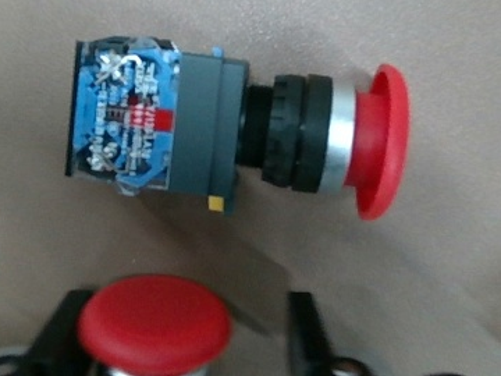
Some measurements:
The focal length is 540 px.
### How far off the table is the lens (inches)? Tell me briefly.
The camera is at 6.0 inches.

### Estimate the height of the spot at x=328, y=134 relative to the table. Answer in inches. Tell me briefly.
It's 1.2 inches up.

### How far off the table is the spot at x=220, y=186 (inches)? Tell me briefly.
It's 1.1 inches up.

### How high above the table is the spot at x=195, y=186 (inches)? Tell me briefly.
Its height is 1.1 inches.

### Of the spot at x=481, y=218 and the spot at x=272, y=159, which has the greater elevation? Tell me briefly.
The spot at x=272, y=159 is higher.

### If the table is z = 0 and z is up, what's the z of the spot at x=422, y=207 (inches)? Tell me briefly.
It's 0.0 inches up.

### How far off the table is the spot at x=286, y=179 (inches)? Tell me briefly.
Its height is 1.0 inches.

